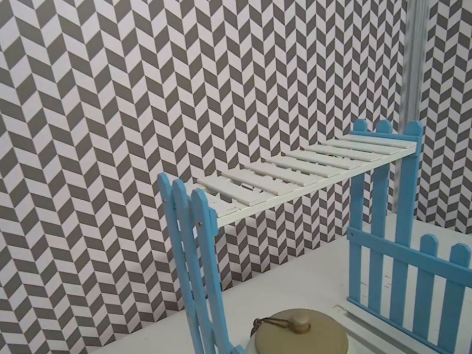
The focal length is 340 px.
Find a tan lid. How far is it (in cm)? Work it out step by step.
Location: (300, 350)
Edges: (254, 342), (348, 342)
Size in the image = 348 - 254 = 94 px
Actual size ≈ 9.6 cm
Distance = focal length * actual size / size in the image = 340 * 9.6 / 94 = 34.7 cm
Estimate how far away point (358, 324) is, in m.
0.527
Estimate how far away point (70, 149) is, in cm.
50.7
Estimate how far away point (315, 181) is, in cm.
34.5
